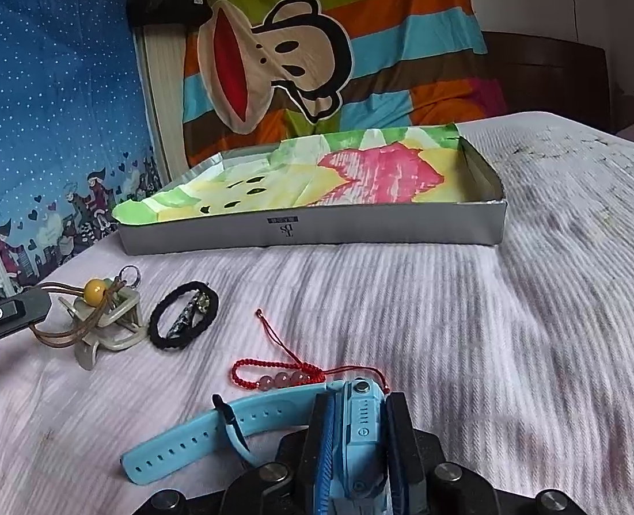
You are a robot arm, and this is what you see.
Say how much deeper the surface at <68, 229> sits than the surface at <466, 421>. Report lengths in inches.
=> 27.5 inches
Say how much deeper the surface at <410, 74> sits than the surface at <100, 514>. Report lengths in inches.
=> 45.8 inches
Say how much deeper the surface at <120, 341> sits than the surface at <94, 496>. Report lengths in inches.
=> 3.6 inches
